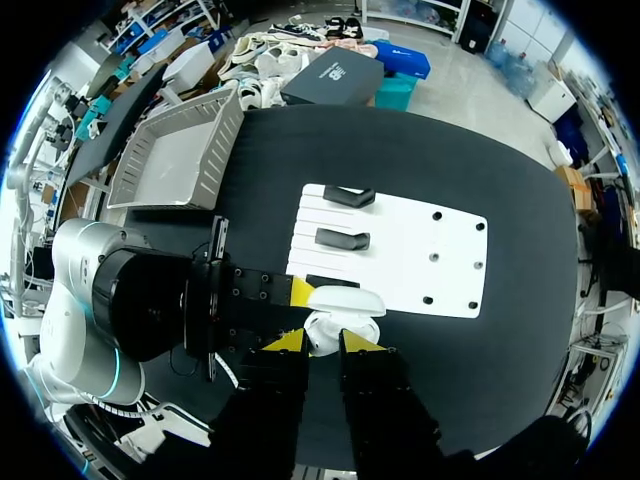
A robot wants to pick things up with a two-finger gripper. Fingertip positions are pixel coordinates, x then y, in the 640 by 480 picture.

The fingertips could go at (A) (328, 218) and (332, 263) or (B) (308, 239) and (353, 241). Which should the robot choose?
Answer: A

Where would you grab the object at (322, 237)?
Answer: [[340, 257], [344, 227]]

